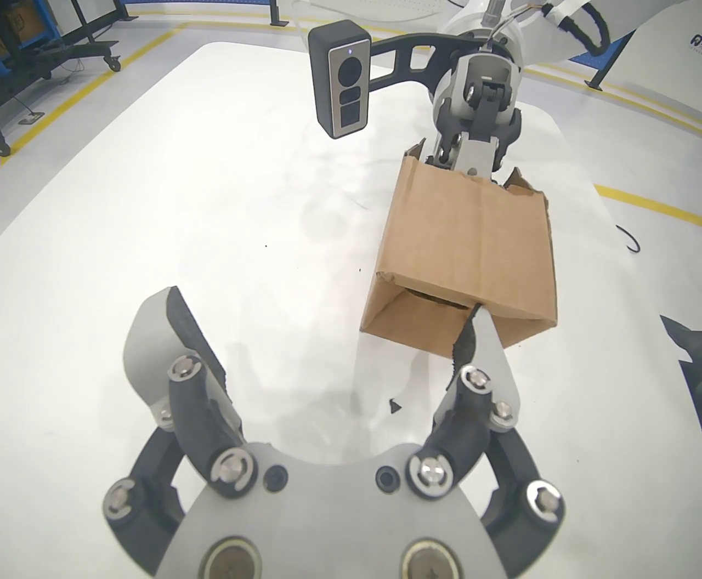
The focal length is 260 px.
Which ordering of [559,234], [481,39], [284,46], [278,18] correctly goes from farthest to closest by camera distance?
[278,18] > [284,46] > [559,234] > [481,39]

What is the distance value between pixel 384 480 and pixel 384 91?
0.468m

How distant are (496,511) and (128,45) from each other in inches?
125.00

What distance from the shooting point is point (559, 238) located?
0.856 ft

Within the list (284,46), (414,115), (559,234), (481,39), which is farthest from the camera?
(284,46)

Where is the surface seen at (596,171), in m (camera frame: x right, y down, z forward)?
(1.523, -0.716, 1.414)

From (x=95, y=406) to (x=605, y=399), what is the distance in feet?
1.121

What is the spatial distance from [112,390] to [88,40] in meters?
3.357

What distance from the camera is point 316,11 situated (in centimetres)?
209.3

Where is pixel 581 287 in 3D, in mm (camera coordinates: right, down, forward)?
(228, -7, 231)

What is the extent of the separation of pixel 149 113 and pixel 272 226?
0.236m

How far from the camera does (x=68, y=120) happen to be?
4.259 ft

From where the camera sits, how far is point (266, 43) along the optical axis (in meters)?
1.950

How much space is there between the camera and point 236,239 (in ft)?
0.702

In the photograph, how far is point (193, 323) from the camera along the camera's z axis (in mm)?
95

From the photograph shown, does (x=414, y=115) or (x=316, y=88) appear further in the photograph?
(x=414, y=115)

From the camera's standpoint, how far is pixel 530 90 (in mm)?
1911

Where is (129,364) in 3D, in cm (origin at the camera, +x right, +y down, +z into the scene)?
(-6.5, 2.2, 8.0)

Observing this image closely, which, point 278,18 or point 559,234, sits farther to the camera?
point 278,18

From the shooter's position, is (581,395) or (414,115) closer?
(581,395)

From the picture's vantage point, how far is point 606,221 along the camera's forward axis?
287 mm

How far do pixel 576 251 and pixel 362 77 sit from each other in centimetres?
26.3

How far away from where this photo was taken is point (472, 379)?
0.262 ft
